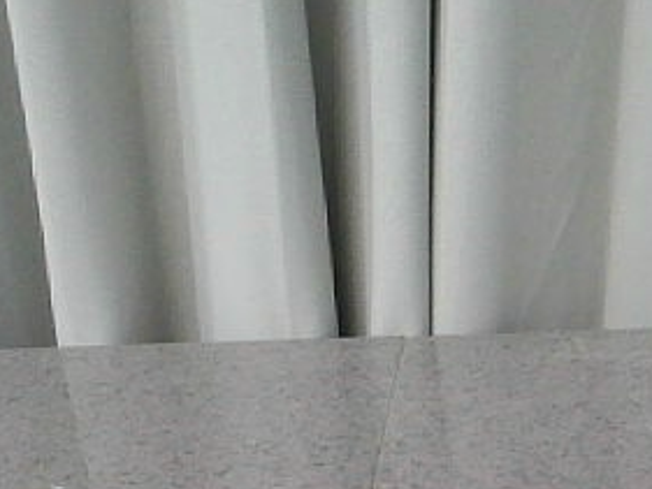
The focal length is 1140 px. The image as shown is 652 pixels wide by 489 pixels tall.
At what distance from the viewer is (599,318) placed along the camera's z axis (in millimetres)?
725

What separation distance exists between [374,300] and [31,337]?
25.3cm

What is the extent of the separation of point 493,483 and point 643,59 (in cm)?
28.5

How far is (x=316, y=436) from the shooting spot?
0.588 m

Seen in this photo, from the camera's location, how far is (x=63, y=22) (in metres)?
0.700

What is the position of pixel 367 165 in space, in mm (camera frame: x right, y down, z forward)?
(25, -47, 695)

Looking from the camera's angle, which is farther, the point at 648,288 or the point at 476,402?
the point at 648,288

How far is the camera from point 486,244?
69.4 cm

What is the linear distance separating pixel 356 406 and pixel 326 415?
0.060ft

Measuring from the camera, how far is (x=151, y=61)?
714mm

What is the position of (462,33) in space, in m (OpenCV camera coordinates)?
(0.077, -0.118, 0.652)

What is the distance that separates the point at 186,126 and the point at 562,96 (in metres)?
0.228

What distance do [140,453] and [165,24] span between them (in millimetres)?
262

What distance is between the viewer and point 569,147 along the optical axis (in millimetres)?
695

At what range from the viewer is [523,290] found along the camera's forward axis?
0.715 meters

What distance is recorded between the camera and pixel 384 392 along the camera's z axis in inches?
25.09

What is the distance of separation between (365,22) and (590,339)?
0.759ft

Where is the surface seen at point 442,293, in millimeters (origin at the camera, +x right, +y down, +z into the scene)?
(72, 30, 707)

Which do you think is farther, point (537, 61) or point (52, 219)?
point (52, 219)

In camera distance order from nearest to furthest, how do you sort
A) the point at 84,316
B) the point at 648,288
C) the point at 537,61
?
the point at 537,61, the point at 648,288, the point at 84,316

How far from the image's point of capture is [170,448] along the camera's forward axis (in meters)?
0.592

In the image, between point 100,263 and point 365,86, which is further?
point 100,263

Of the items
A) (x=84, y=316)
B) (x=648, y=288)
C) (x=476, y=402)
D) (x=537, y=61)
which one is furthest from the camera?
(x=84, y=316)
